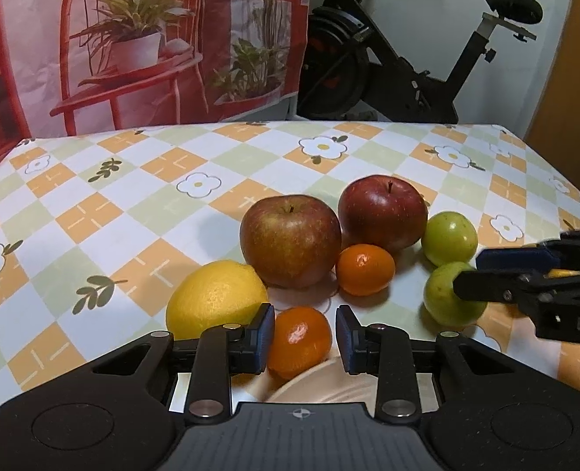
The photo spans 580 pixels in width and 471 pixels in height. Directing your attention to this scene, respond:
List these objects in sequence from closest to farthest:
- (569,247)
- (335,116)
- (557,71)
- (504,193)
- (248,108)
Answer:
(569,247) → (504,193) → (557,71) → (248,108) → (335,116)

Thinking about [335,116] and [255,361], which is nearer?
[255,361]

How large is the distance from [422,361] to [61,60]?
790 mm

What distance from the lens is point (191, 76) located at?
833 millimetres

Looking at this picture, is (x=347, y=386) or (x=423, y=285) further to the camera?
(x=423, y=285)

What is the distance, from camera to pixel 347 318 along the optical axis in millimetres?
130

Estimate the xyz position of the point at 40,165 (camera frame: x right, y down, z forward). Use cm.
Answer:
(-32.9, -9.0, 33.0)

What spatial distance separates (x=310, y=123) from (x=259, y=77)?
2.471 ft

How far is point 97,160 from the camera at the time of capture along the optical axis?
34.0 centimetres

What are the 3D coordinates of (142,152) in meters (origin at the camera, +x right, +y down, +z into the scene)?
(-0.175, -0.098, 0.353)

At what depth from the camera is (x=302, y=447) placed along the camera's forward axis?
5.0 cm

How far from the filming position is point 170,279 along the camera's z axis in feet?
0.748

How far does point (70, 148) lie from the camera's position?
36.0cm

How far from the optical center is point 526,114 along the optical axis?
3.459 ft

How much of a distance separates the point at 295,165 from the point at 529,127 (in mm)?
746

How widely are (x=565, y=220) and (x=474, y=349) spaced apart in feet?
1.278

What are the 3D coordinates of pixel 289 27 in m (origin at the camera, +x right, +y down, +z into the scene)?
(-0.010, -0.760, 1.024)

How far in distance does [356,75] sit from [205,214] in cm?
115.0

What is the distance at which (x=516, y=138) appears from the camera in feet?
1.638

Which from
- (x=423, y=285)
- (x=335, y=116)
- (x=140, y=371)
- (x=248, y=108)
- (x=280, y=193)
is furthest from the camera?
(x=335, y=116)

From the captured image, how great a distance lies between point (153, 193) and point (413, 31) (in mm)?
1391

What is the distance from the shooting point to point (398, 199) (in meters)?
0.224
